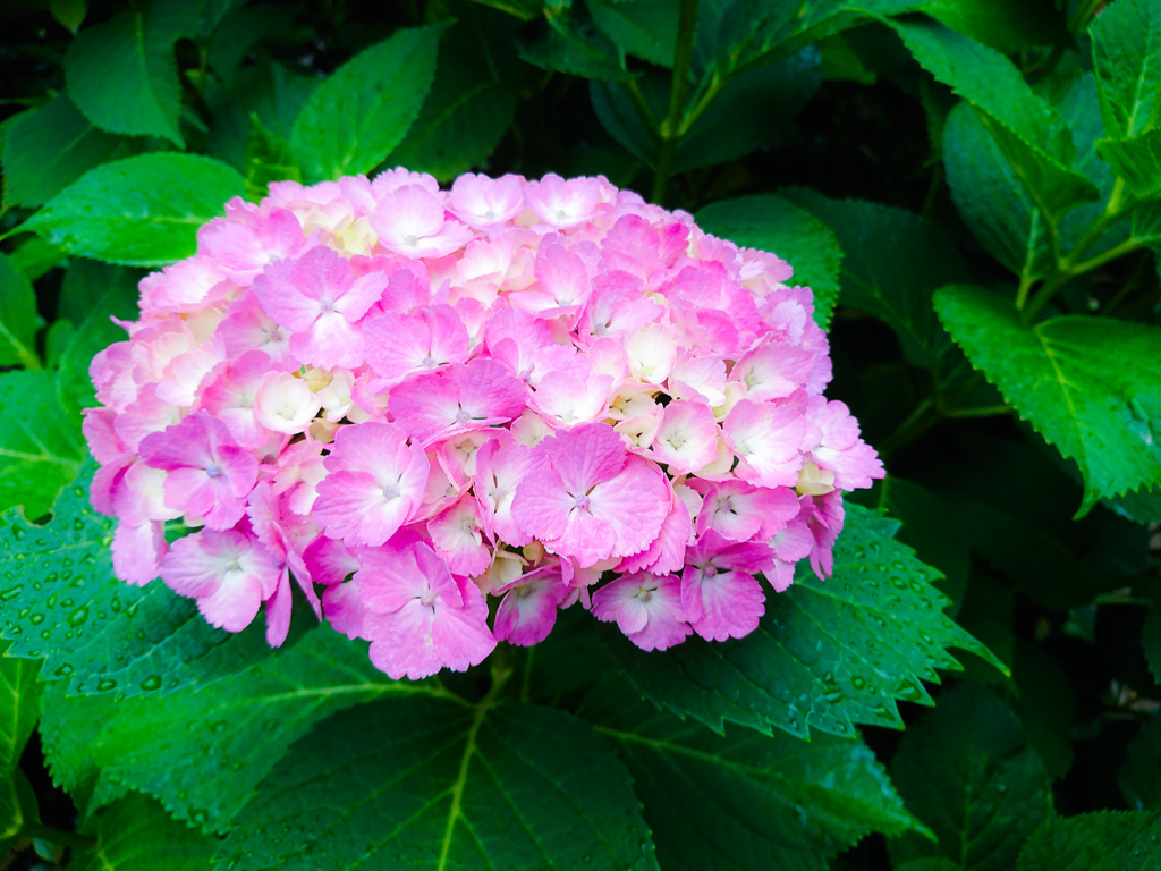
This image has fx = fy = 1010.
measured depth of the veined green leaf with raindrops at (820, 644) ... 228 millimetres.
